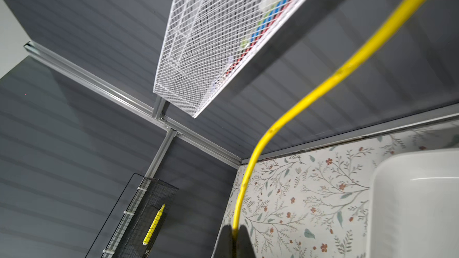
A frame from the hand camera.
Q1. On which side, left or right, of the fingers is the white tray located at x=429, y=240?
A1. right

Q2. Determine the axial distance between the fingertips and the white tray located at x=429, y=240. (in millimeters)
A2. 100

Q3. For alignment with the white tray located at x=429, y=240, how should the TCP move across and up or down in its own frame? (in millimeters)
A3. 290 right, then 158 down

